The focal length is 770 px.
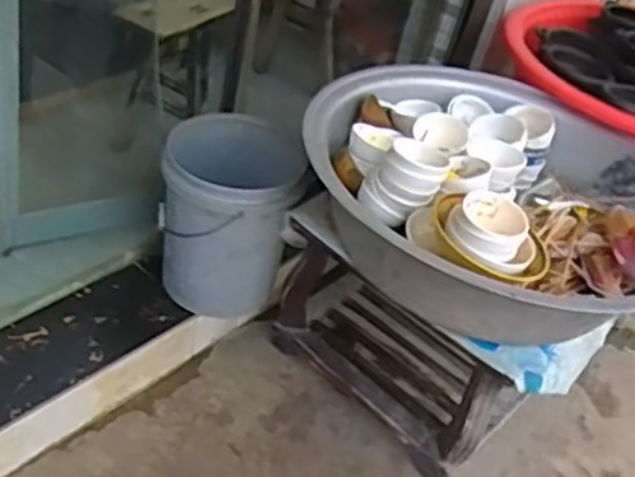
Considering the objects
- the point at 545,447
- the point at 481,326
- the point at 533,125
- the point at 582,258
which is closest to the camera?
the point at 481,326

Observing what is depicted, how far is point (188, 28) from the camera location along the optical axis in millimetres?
1717

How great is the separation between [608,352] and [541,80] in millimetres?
782

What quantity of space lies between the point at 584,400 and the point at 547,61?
87.0 cm

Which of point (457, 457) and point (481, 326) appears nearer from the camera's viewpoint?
point (481, 326)

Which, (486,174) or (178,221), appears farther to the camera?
(178,221)

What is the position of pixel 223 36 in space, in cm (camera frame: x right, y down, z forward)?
(-23.1, -49.1, 183.4)

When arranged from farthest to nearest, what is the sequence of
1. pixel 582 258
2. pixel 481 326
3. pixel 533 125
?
pixel 533 125
pixel 582 258
pixel 481 326

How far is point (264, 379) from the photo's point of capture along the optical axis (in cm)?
186.8

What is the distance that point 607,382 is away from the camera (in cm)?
214.7

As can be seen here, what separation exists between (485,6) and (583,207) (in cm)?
77.7

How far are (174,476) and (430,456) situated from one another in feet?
1.858

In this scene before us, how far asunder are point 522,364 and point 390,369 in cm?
52.6

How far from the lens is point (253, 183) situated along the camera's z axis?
1.577m

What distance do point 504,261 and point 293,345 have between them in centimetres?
71.5

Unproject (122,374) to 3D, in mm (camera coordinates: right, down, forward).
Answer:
(-432, 301, 1669)

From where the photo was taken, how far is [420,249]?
137.5 cm

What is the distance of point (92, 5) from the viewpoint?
73.44 inches

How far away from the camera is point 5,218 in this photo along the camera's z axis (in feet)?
5.333

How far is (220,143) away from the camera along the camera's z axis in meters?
1.641

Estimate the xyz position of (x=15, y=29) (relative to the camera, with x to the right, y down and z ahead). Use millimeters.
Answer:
(-557, -386, 1352)

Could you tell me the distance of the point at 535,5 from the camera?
219.3 centimetres

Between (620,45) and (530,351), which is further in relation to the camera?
(620,45)
